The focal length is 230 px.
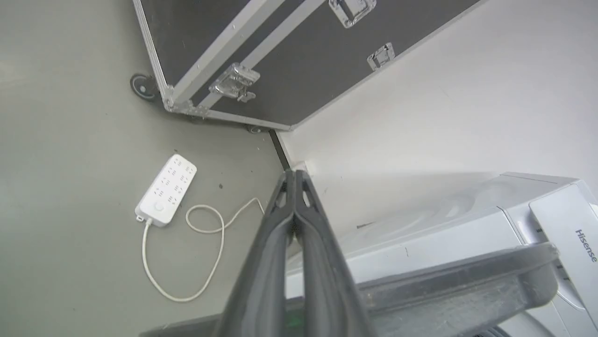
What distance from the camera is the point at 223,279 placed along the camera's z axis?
2.362 ft

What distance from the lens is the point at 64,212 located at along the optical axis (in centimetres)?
50.0

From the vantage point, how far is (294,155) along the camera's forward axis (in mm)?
1382

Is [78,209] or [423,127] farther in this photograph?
[423,127]

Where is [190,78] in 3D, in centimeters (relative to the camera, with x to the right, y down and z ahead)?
(-33.2, -25.9, 69.7)

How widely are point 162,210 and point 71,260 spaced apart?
221 millimetres

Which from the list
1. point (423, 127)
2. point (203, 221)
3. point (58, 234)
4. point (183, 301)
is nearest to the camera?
point (58, 234)

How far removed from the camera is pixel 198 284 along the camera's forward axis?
655 mm

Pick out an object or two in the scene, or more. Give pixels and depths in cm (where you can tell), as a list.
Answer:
- white power strip (165,190): 69.3 cm
- wall (444,116)
- black flight case (327,56)

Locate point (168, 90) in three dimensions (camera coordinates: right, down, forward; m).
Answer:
(-0.433, -0.242, 0.755)

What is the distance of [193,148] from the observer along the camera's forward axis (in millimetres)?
892

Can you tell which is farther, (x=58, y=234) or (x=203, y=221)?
(x=203, y=221)

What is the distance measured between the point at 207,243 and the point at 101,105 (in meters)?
0.55

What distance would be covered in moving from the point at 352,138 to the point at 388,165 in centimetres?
22.8

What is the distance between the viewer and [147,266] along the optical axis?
1.912 feet

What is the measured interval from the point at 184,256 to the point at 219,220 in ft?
0.58

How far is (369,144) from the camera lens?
114.2 centimetres

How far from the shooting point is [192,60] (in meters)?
0.69
